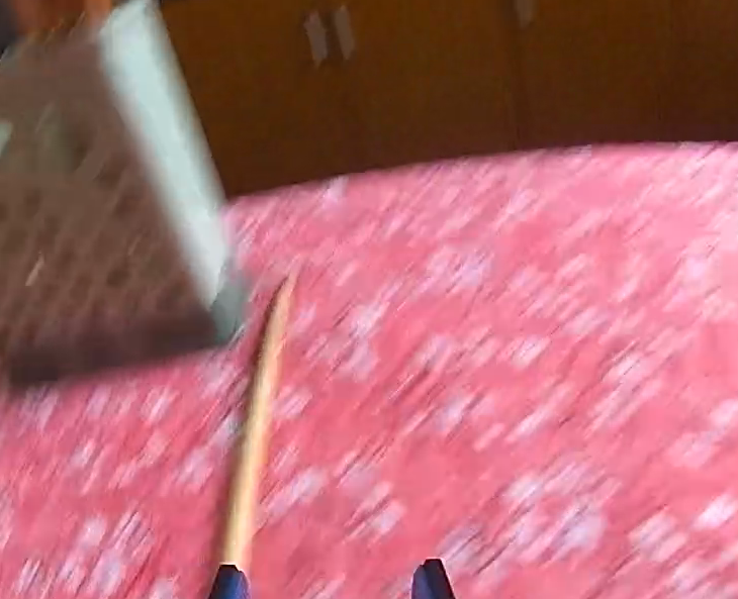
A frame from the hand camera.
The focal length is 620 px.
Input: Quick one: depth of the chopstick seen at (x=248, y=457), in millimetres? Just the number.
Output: 205
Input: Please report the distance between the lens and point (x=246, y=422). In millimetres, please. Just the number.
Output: 224
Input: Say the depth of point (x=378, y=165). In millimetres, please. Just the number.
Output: 1435
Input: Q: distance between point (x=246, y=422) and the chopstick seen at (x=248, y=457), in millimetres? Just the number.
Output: 21
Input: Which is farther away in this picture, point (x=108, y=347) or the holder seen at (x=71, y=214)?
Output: point (x=108, y=347)
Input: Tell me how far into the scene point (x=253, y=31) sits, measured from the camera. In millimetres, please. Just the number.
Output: 1229
